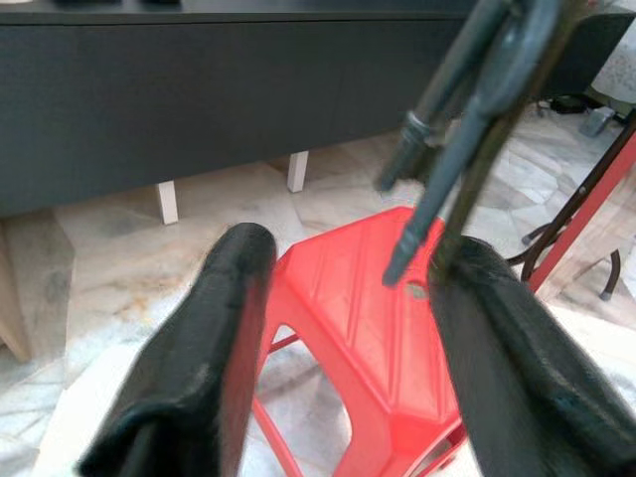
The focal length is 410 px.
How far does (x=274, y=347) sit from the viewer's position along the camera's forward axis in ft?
2.621

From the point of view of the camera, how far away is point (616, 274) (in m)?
1.184

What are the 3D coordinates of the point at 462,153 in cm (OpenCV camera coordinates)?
(2.5, -1.5, 7.1)

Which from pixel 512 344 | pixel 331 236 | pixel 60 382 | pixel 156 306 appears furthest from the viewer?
pixel 156 306

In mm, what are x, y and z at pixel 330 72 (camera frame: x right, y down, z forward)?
(20, -382, 918)

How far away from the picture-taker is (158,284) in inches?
36.32

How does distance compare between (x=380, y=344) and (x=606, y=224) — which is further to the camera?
(x=606, y=224)

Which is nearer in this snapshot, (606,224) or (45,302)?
(606,224)

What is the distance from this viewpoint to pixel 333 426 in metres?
0.774

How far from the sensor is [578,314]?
1108mm

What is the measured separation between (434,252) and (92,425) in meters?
0.812

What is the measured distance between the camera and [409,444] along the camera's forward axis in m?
0.369

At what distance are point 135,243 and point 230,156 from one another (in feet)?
1.084

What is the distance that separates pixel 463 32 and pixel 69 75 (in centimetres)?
74.0

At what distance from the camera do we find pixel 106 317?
0.848m

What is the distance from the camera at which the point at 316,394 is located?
0.811 metres

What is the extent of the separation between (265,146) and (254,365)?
921mm

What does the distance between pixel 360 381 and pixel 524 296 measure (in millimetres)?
342

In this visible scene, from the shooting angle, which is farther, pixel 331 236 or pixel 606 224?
pixel 606 224

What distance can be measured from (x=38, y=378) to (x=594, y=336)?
1.289m

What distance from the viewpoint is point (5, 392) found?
2.348 feet

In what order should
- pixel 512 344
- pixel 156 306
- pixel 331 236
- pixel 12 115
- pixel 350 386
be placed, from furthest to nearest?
pixel 156 306
pixel 12 115
pixel 331 236
pixel 350 386
pixel 512 344

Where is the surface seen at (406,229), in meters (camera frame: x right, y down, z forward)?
(0.017, -0.002, 0.080)
